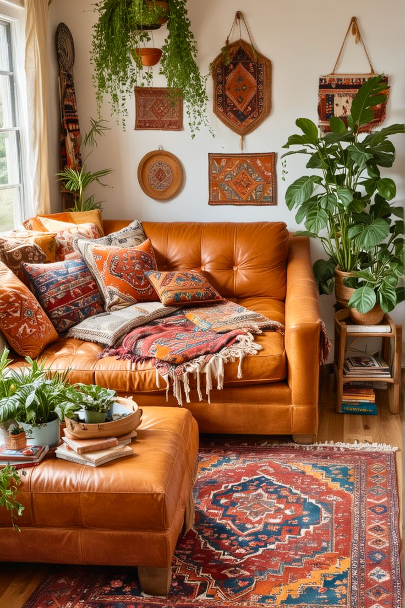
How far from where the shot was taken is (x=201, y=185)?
4285 mm

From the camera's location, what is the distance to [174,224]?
404 centimetres

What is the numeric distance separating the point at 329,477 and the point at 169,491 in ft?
3.29

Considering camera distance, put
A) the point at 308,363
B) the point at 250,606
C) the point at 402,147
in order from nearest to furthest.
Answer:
the point at 250,606, the point at 308,363, the point at 402,147

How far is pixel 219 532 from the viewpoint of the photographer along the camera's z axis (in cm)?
249

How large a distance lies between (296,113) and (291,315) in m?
1.57

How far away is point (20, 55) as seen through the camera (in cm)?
380

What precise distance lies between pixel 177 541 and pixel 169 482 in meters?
0.43

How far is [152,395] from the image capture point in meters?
3.10

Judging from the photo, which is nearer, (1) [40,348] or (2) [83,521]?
(2) [83,521]

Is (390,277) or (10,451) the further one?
(390,277)

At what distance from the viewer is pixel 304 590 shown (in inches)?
84.7

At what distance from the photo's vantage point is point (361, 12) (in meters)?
3.86

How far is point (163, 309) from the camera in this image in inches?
138

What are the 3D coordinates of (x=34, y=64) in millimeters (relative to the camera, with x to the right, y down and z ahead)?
(-949, -1353, 3789)

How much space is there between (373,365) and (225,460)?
3.37 ft

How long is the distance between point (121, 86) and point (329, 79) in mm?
1293

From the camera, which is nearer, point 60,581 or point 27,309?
point 60,581

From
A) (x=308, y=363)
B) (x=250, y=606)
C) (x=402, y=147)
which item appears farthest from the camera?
(x=402, y=147)

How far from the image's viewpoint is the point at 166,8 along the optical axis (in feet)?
12.6

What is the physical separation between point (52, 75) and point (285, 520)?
9.77 feet

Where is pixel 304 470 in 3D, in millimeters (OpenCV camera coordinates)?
(447, 726, 2938)

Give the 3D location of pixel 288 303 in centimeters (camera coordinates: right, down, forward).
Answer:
(43, 0, 336)
